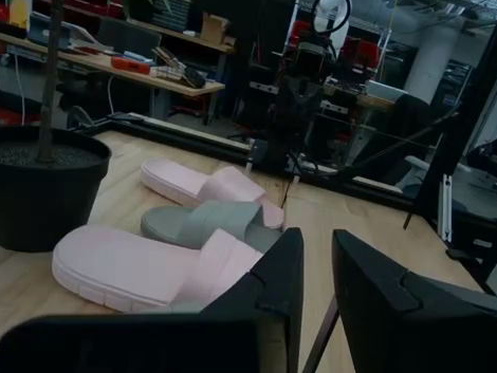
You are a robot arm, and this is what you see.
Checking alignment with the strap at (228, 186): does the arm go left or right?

Left.

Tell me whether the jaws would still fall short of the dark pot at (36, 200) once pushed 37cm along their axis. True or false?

False.

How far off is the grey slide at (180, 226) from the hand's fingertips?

33.4cm.

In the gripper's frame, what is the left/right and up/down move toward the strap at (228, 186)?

9.4cm left, 10.8cm down.

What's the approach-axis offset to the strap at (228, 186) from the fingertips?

36.6cm.

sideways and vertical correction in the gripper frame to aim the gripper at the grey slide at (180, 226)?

14.0cm left, 12.7cm down.

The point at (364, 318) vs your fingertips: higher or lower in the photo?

Lower.

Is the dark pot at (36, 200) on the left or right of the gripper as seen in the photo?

Left.

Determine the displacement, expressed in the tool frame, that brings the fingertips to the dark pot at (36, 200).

23.9cm left, 5.9cm down, 19.0cm forward.

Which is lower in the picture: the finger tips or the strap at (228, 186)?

The finger tips.

